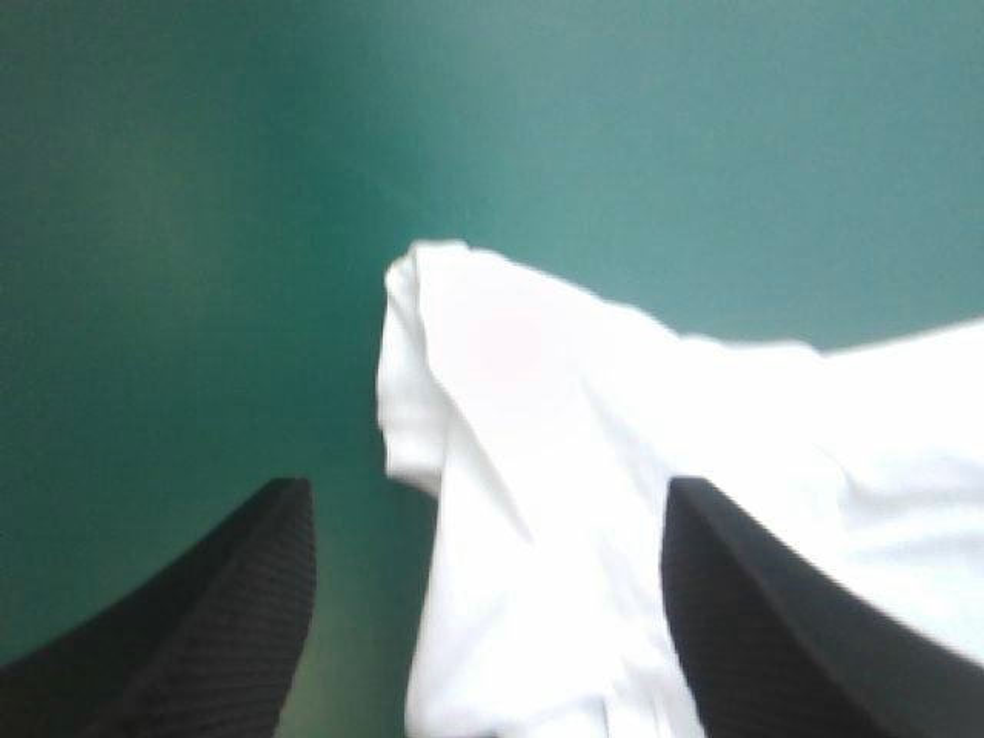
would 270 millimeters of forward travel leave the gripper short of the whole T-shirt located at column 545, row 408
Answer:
no
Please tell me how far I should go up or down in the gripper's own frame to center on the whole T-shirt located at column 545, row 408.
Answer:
48 millimeters down
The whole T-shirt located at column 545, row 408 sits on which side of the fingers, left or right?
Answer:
right
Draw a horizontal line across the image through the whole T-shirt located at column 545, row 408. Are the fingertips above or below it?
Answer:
below
